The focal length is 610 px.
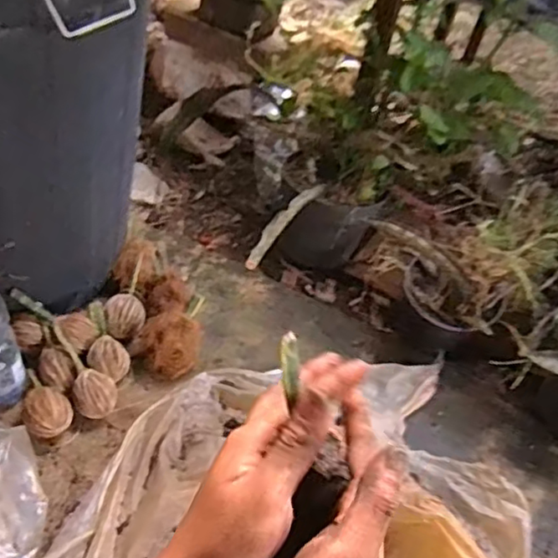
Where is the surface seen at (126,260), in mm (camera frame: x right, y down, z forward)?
(-245, -26, 966)

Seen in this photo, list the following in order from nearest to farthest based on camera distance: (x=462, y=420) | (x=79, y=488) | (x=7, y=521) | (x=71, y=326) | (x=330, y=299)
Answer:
(x=7, y=521), (x=79, y=488), (x=71, y=326), (x=462, y=420), (x=330, y=299)

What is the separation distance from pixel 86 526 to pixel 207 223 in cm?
67.8

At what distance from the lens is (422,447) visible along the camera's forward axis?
2.894ft

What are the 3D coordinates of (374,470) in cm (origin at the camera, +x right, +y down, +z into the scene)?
(4.8, 9.9, 31.1)

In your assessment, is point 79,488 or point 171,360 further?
point 171,360

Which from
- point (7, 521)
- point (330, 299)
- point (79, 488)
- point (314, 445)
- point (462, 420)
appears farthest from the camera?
point (330, 299)

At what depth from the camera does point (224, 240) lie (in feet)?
3.832

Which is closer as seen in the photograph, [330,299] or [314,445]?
[314,445]

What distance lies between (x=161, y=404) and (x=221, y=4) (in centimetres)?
110.0

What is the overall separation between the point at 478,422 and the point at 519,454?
7.3cm

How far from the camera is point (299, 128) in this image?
110.3 cm

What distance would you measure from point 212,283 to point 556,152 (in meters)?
0.921

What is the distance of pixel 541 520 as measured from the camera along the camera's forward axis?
2.782 ft

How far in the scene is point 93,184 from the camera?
79.5 cm

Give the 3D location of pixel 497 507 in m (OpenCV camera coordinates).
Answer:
(0.284, 0.303, 0.809)

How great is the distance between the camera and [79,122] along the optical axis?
28.88 inches

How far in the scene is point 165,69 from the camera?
133.0 cm

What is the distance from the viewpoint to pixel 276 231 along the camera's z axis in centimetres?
100.3

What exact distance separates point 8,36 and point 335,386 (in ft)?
1.634

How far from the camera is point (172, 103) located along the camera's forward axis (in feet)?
4.435

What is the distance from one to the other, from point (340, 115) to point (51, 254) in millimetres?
555

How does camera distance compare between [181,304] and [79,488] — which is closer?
[79,488]
